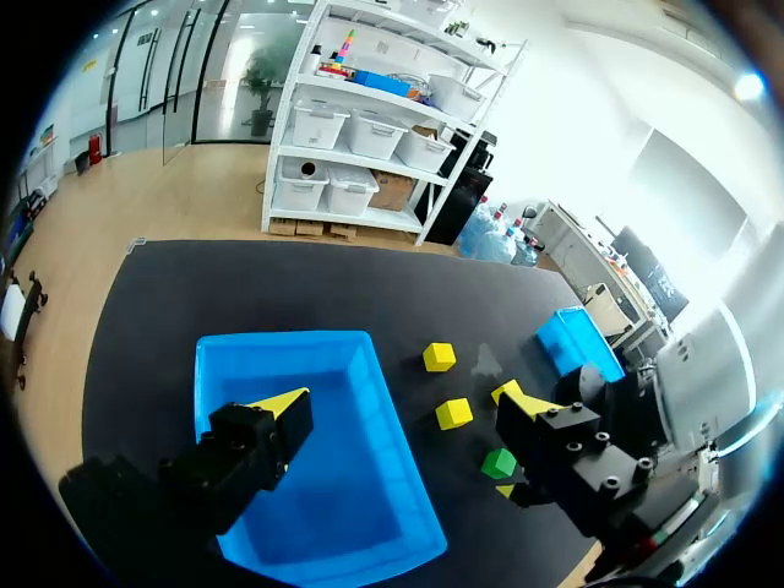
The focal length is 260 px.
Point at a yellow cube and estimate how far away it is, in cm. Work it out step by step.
Pixel: (439, 354)
Edges: (424, 357), (455, 357)
Apparent size = 455 - 424 = 31 px
Real size ≈ 4.1 cm
Distance = focal length × real size / apparent size = 260 × 4.1 / 31 = 34.4 cm
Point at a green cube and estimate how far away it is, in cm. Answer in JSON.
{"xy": [499, 464], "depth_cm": 24.5}
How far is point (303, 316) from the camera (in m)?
0.317
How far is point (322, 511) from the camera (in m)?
0.175
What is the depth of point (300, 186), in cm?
126.7
